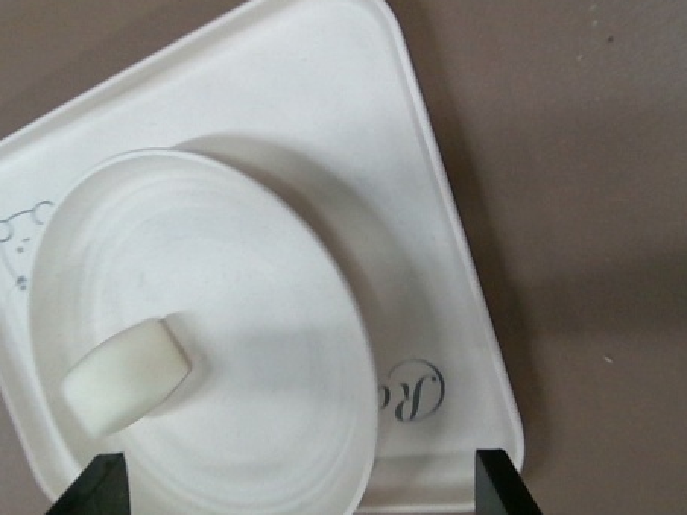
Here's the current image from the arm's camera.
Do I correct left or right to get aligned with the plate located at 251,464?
left
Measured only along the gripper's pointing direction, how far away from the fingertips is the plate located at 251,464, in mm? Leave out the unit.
125
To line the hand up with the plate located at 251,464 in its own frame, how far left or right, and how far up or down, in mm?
left: 33; down: 64
